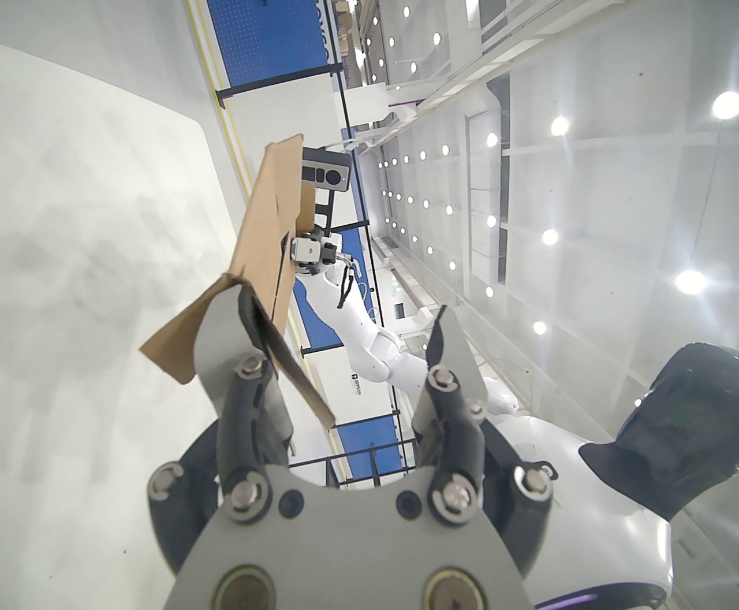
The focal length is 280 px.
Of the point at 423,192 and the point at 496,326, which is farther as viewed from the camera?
the point at 423,192

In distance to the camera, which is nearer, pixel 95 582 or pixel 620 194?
pixel 95 582

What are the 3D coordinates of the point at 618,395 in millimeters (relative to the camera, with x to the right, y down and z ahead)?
(3303, 1078, 3251)

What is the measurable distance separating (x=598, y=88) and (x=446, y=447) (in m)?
4.146

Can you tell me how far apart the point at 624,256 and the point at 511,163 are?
2.100 meters

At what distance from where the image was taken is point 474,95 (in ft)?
13.760

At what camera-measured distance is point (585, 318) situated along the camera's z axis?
3.480m

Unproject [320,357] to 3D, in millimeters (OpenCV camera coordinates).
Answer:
(-449, 650, 3729)

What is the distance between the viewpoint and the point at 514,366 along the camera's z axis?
16.048 feet

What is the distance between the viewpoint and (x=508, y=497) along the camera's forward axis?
62 millimetres

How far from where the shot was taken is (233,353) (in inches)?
3.59

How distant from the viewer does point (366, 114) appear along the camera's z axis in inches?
181.63

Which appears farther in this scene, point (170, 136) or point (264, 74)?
point (264, 74)

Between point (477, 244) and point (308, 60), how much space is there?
4.136m

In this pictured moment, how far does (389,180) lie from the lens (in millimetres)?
6877

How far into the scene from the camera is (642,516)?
32.9 cm

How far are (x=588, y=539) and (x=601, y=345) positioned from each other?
4.159 m
